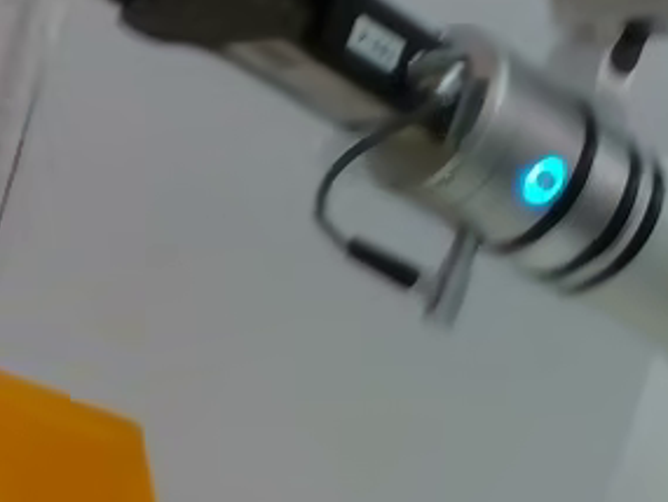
the point at column 120, row 289 range from camera (m) = 0.839
the point at column 188, row 371 depth estimate (m) = 0.833
lens-to-point at column 301, row 249 distance (m) = 0.826
depth of the point at column 195, row 172 (m) = 0.836
the point at column 207, row 362 z distance from camera (m) = 0.832
the point at column 556, row 416 → the point at column 188, row 371 length (m) = 0.214
